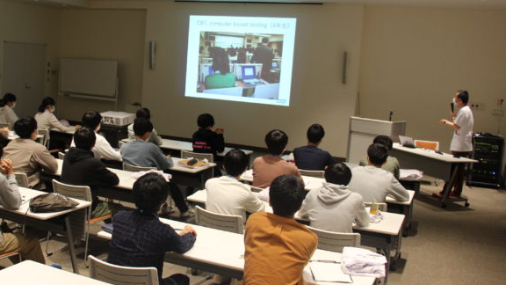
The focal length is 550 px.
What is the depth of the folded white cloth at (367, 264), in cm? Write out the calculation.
Endpoints: (341, 258), (386, 263)
True span: about 26.3 cm
Span in the image = sqrt((386 - 341)^2 + (263 - 258)^2) = 45 px
Depth = focal length * true span / span in the image = 550 * 26.3 / 45 = 321.4 cm
